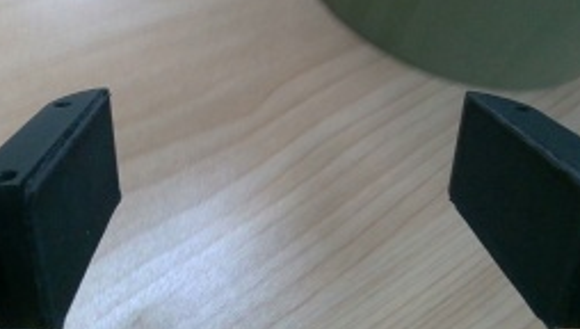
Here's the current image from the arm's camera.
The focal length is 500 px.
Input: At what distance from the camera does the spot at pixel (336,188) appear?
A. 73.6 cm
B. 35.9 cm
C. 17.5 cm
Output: C. 17.5 cm
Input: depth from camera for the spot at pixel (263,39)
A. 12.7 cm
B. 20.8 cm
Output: B. 20.8 cm
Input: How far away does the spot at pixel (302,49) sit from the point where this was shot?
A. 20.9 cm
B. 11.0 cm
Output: A. 20.9 cm
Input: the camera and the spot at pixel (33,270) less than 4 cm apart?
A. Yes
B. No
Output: B. No
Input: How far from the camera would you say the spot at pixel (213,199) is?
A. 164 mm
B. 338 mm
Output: A. 164 mm
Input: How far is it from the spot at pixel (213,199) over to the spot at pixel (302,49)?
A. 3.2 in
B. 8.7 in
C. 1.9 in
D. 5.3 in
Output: A. 3.2 in
